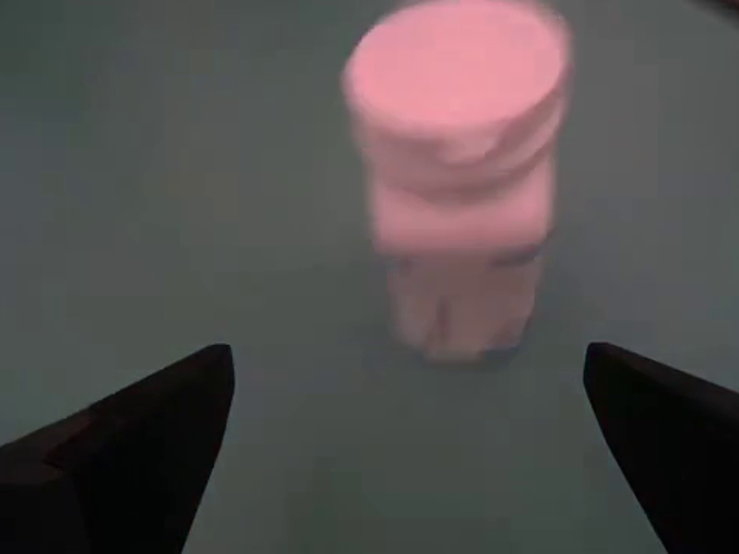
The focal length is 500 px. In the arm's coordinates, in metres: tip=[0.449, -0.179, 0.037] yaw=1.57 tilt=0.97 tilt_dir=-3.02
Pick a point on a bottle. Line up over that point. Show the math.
Bottle: at (462, 170)
Going straight down, the gripper lands at: (425, 424)
Gap right in the picture ≈ 0.014 m
Gap up in the picture ≈ 0.022 m
Picture right, in the arm's axes = (cos(yaw), sin(yaw)) = (cos(1.57), sin(1.57)) = (0.001, 1.000)
Picture up, in the arm's axes = (-sin(yaw), cos(yaw)) = (-1.000, 0.001)
Move = gap right · picture right + gap up · picture up = 0.014 · (0.001, 1.000) + 0.022 · (-1.000, 0.001) = (-0.022, 0.014) m
Goal = tip + move = (0.449, -0.179) + (-0.022, 0.014) = (0.427, -0.165) m
Length of the move = √((-0.022)² + 0.014²) = 0.026 m
Lined up before moving (within 0.02 m)? 0.026 ≥ 0.02, so no
